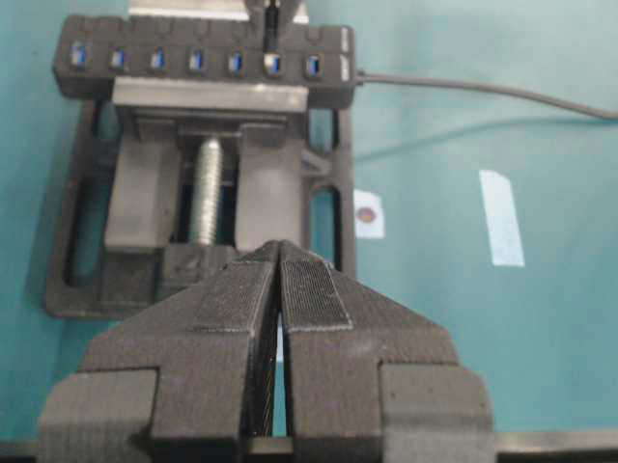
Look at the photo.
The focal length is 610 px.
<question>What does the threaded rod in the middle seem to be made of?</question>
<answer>Shiny metal, probably steel</answer>
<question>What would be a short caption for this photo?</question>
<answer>Port hub clamped in a vise</answer>
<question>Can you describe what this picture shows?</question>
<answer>A dark gripper reaches over a teal surface towards a grey vise that holds a dark strip with a row of blue ports and a cable running off to the right.</answer>
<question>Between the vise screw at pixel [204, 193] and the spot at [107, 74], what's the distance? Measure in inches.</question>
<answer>3.1 inches.</answer>
